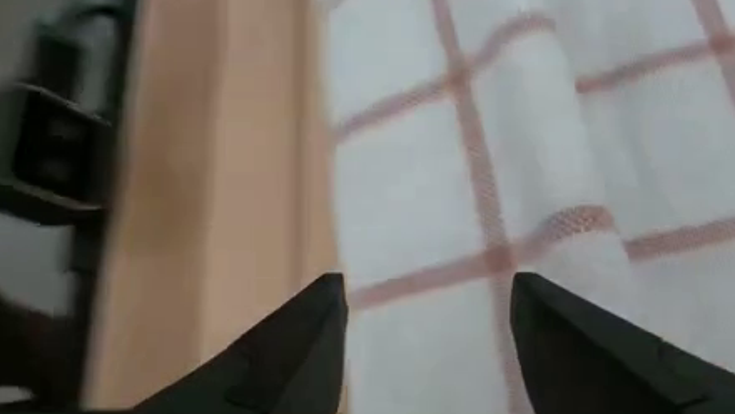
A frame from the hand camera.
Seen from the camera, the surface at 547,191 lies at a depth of 16 cm.
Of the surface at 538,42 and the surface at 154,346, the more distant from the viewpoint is the surface at 154,346.
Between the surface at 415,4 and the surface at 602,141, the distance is 9 cm.
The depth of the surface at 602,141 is 17 cm.
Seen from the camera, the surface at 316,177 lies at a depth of 21 cm.
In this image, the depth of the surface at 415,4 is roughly 21 cm.
